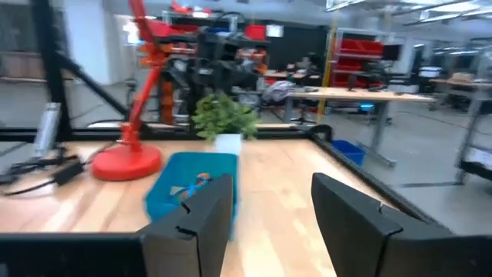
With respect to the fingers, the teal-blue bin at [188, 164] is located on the left.
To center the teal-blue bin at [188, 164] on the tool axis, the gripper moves 5.0 inches left and 6.3 inches down.
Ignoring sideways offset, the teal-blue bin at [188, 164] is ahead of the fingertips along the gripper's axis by 13.7 inches.
